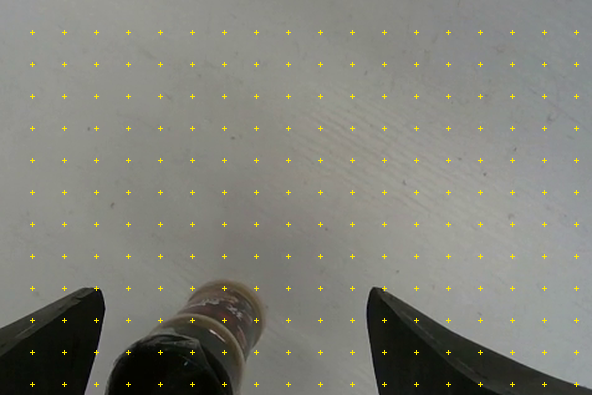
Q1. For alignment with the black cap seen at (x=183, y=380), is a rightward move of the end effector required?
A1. No.

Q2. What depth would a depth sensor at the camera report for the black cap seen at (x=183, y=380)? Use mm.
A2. 148 mm.

